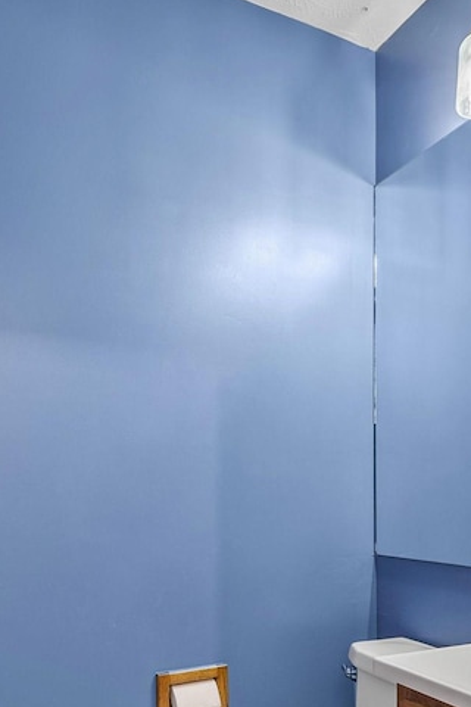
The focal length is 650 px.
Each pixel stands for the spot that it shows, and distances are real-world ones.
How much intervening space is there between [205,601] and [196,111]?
1.32m

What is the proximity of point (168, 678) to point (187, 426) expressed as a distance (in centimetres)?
66

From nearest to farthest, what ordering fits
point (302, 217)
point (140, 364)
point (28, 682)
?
point (28, 682), point (140, 364), point (302, 217)

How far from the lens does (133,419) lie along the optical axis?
1.69 m

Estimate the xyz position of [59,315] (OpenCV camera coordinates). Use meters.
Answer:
(-0.42, -0.08, 1.67)

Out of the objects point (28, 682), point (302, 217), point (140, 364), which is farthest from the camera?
point (302, 217)

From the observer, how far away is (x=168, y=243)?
1825 mm

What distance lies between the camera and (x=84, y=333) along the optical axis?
1.68 meters

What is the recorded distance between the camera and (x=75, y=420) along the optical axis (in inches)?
64.1

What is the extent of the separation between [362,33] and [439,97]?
382mm

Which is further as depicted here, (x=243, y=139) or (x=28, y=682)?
(x=243, y=139)

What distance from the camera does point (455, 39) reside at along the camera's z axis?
1.92 m

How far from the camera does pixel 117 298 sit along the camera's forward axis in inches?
68.4

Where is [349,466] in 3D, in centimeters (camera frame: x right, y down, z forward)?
(35, 35, 195)

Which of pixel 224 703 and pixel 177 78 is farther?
pixel 177 78

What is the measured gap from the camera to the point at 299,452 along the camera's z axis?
74.0 inches

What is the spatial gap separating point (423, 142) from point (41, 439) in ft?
4.44

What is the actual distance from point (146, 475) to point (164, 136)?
891 mm

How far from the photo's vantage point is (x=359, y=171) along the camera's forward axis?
7.14 feet

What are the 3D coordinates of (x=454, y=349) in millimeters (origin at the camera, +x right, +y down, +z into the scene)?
(600, -4, 1788)

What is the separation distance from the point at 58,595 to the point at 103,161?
1087 mm

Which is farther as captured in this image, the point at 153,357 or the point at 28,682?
the point at 153,357

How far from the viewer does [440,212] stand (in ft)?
6.24
